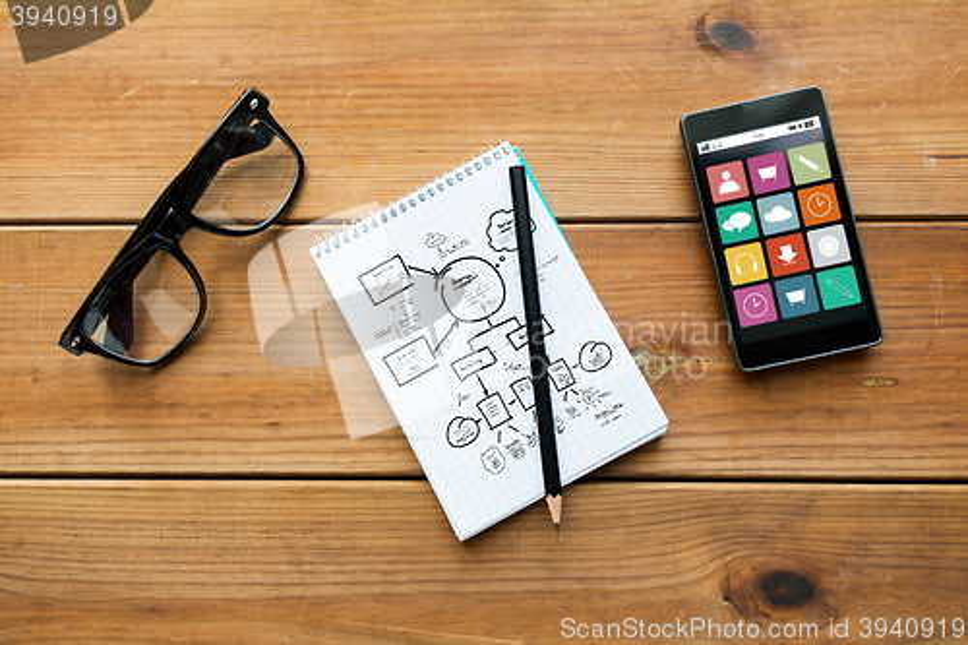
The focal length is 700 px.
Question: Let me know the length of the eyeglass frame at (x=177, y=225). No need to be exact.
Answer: 15 cm

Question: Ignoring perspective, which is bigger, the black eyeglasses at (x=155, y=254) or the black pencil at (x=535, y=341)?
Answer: the black pencil

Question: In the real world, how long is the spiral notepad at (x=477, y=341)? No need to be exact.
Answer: 15 cm

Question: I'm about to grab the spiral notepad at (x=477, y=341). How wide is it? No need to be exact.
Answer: 11 cm

